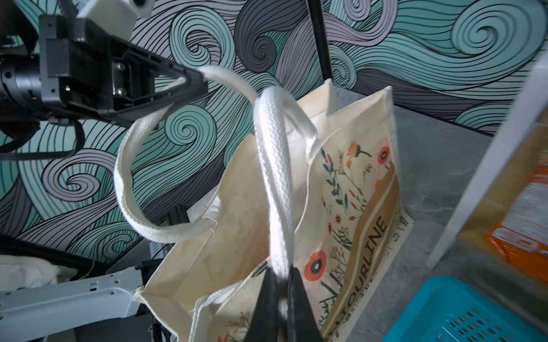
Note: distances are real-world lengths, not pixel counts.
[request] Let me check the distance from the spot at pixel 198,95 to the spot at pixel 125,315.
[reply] about 383 millimetres
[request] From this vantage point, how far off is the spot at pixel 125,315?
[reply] about 332 millimetres
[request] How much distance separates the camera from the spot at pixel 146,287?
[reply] about 205 millimetres
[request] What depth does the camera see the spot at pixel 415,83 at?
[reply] about 539 millimetres
